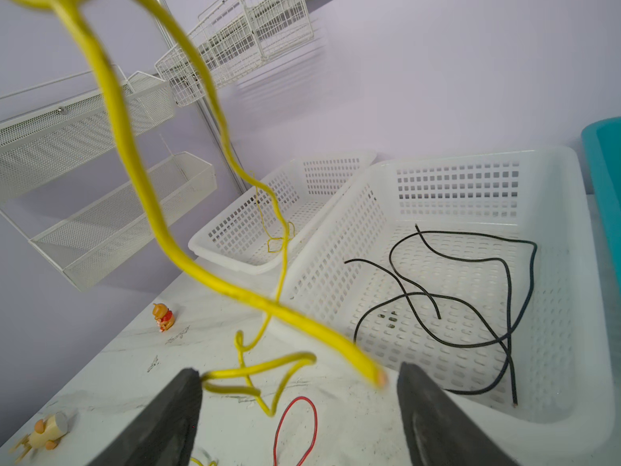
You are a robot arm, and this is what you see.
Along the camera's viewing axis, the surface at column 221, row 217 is 0.561 metres out.
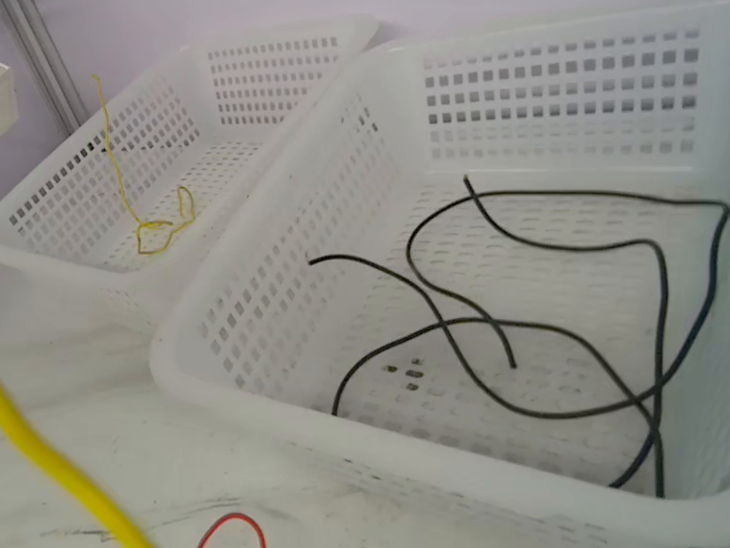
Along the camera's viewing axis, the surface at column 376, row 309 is 0.476 metres out.
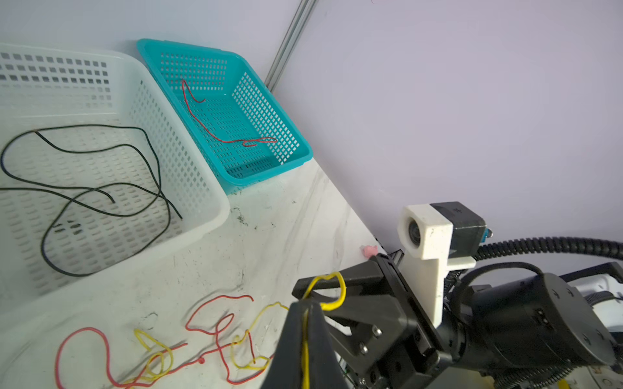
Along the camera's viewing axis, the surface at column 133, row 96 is 0.409 metres out.
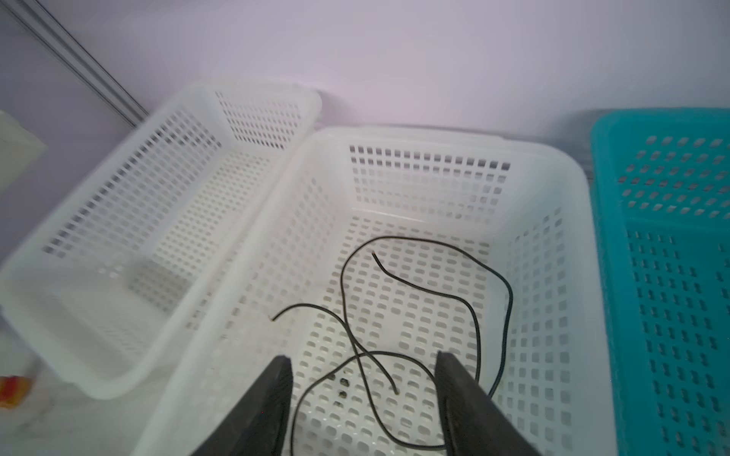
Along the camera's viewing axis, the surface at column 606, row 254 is 0.174 metres out.
